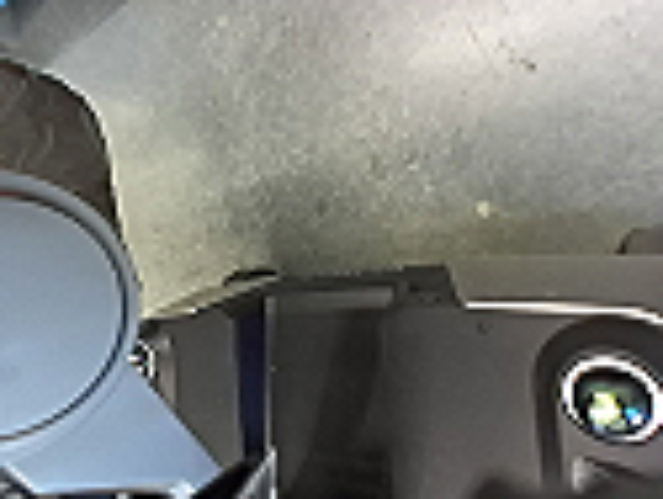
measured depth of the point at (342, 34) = 69 cm
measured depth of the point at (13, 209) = 24 cm
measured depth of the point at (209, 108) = 90 cm
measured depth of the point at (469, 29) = 58 cm
